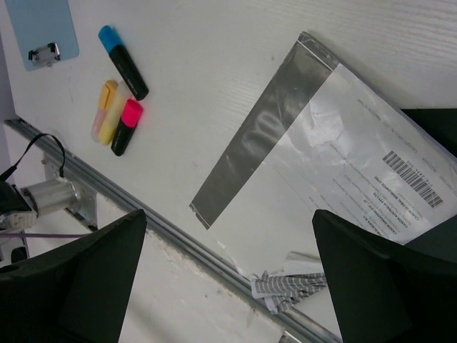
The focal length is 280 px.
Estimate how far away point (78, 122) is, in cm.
51.1
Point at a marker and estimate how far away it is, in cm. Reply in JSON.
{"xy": [108, 36], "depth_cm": 37.1}
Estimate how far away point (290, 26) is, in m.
0.249
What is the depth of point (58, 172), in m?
0.590
